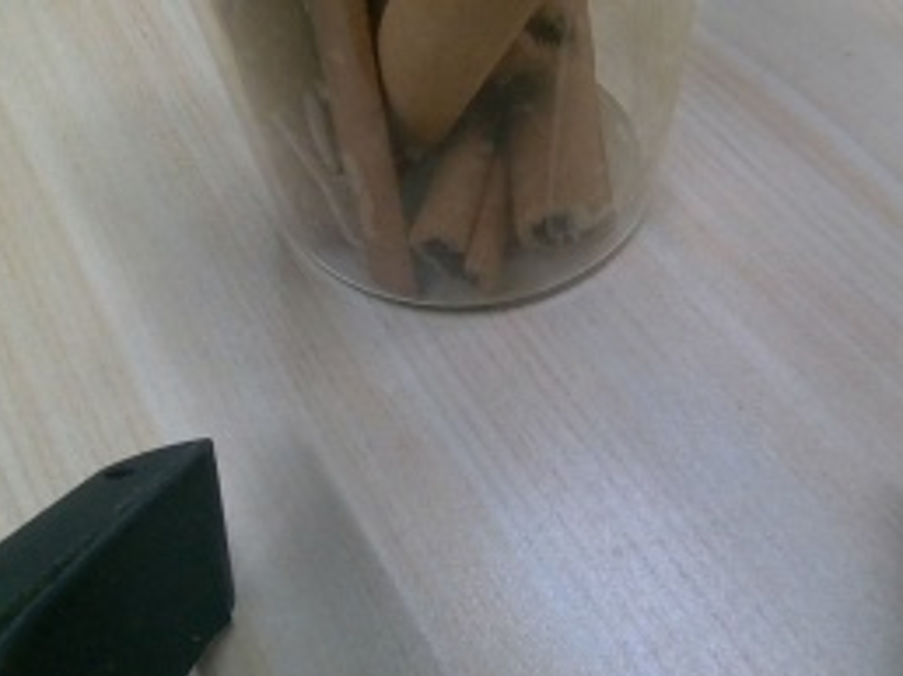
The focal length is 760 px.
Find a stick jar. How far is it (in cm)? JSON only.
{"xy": [460, 124], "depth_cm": 9.4}
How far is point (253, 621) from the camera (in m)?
0.095
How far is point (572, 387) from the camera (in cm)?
11.0
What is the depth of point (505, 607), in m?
0.096
